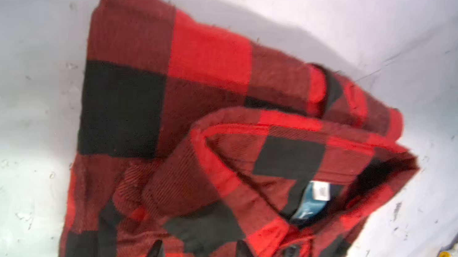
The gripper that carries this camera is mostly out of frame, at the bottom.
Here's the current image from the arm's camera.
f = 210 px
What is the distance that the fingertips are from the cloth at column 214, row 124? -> about 6 cm
